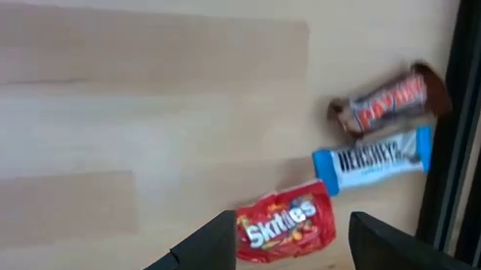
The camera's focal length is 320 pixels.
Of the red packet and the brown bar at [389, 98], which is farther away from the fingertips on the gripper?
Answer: brown bar
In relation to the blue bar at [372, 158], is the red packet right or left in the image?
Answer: left
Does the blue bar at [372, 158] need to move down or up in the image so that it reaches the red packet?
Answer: down
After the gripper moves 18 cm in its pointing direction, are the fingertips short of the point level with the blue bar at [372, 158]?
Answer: Nope.
